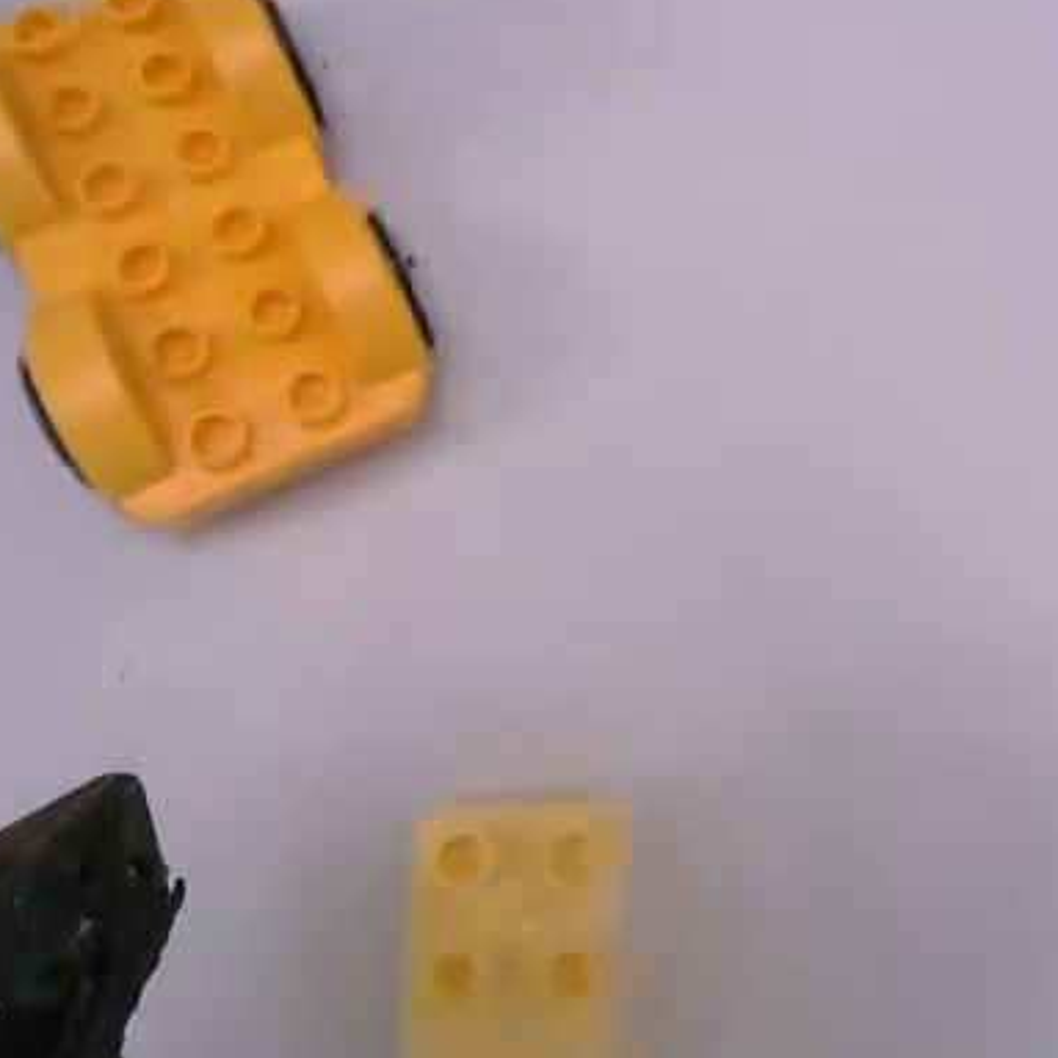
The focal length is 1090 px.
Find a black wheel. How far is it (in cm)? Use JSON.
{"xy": [269, 1], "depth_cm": 19.3}
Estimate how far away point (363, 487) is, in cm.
19.3
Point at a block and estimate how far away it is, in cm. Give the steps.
Pixel: (515, 932)
Edge pixels: (410, 943), (620, 943)
Size in the image = 620 - 410 = 210 px
Actual size: about 3.0 cm
Distance from the camera = focal length * actual size / size in the image = 1090 * 3.0 / 210 = 15.6 cm
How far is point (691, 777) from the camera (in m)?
0.187
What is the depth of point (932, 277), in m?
0.218
